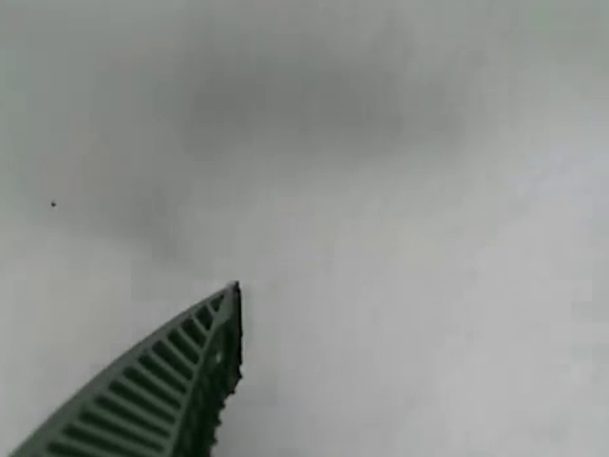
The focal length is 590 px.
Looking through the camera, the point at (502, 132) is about 0.138 m away.
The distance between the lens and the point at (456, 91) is 0.134 m.
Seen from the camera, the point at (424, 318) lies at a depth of 0.149 m.
